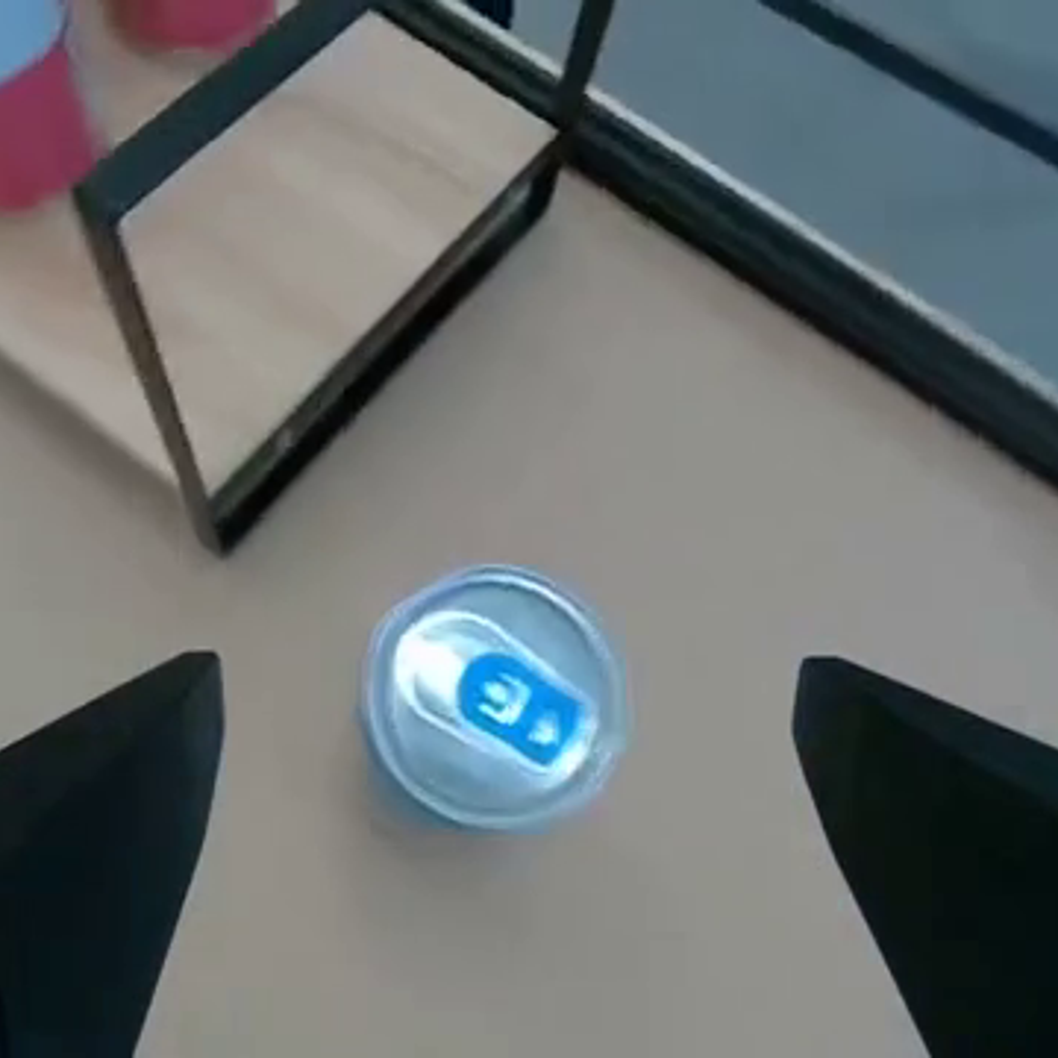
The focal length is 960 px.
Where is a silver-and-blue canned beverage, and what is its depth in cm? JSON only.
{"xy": [495, 709], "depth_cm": 19.3}
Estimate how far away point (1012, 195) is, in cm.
144.8
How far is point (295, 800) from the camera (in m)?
0.305
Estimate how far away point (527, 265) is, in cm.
39.7
